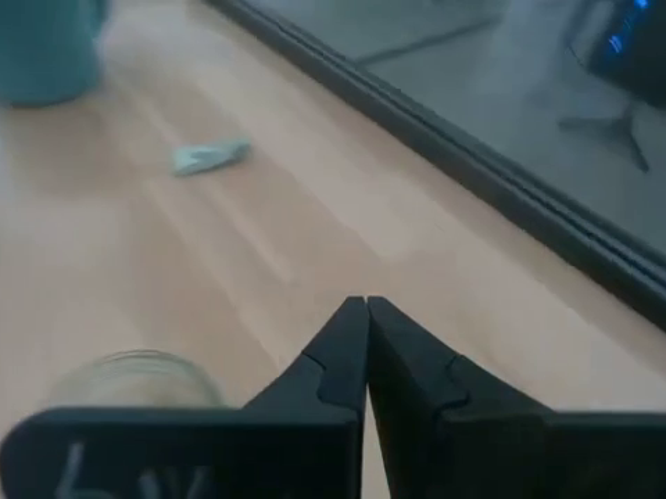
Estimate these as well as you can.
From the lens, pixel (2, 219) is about 273 mm away.
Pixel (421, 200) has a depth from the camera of 326 mm.
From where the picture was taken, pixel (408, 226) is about 307 mm away.
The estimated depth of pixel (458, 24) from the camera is 2613 mm.
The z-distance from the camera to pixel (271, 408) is 57 mm.
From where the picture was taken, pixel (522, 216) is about 313 mm away.
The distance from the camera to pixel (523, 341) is 255 mm.
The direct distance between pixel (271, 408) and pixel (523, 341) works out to 231 mm.
